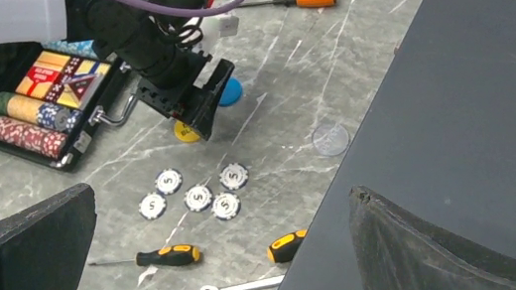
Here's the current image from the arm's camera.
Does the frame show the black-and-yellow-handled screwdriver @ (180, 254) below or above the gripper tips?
below
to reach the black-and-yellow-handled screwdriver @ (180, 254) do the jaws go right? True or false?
false
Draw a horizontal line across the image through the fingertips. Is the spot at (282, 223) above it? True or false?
false
